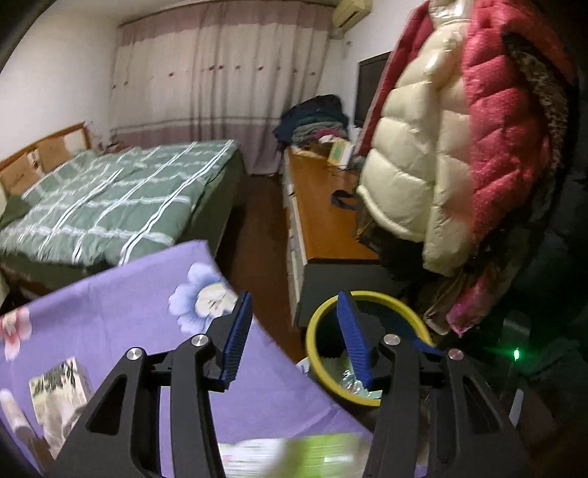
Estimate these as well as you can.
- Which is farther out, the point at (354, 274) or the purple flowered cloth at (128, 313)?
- Farther: the point at (354, 274)
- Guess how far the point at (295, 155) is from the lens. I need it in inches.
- Roughly 68.6 in.
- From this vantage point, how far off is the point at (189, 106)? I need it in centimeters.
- It's about 229.8 cm away.
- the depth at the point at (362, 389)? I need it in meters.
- Its depth is about 0.368 m.
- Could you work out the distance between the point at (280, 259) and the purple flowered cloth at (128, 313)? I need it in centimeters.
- Straight line: 135.8 cm.
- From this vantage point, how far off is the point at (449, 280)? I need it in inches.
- The camera is 16.8 in from the point at (449, 280).
